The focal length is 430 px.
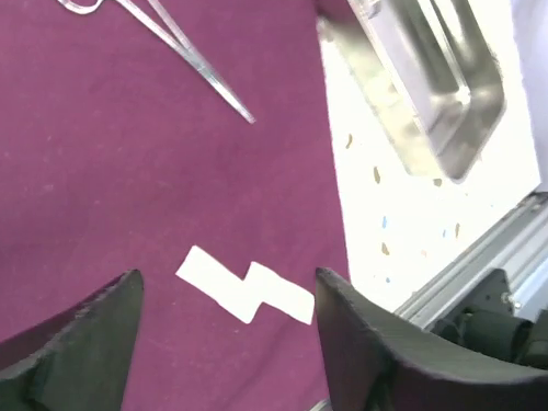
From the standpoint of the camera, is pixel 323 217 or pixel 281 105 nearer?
pixel 281 105

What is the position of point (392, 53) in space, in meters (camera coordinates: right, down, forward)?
(0.115, -0.148, 0.420)

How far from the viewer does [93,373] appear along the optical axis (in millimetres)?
92

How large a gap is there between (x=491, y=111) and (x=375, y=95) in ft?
0.567

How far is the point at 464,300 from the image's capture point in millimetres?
490

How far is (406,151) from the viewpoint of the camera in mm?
412

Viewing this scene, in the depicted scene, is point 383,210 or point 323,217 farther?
point 383,210

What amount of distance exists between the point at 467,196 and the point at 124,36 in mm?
410

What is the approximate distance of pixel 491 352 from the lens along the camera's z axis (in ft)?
1.430

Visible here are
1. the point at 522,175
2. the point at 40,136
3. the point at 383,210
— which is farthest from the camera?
the point at 522,175

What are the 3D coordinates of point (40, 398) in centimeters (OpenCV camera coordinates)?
(-3.8, 3.2, 6.8)

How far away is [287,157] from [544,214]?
468 millimetres

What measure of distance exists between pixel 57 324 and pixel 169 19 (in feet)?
0.797

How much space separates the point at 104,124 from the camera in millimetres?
257

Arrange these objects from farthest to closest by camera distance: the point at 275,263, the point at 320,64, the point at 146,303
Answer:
1. the point at 320,64
2. the point at 275,263
3. the point at 146,303

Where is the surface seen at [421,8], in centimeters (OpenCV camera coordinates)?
(15.2, -20.4, 44.5)

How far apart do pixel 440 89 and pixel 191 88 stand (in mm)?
296

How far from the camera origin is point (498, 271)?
1.746 feet

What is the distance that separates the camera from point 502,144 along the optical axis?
1.807ft

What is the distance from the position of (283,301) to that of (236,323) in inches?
1.72

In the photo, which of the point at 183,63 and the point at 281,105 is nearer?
the point at 183,63

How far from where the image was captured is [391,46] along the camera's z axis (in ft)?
1.372

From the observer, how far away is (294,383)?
0.346 metres
